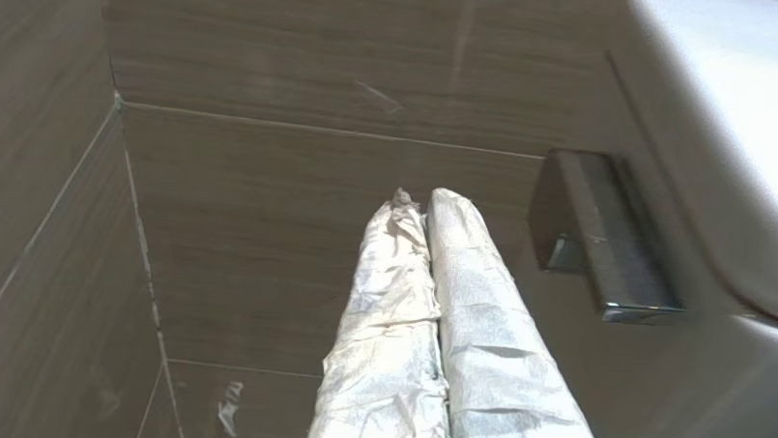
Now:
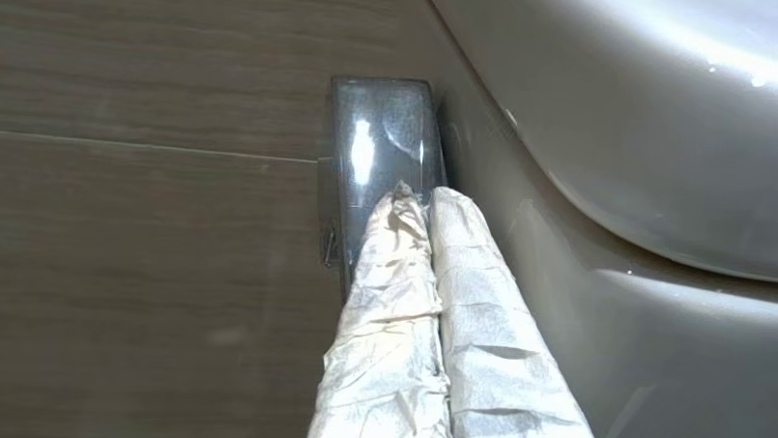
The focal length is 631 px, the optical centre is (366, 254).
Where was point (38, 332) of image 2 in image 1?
[239, 266]
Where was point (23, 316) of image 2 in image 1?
[231, 254]
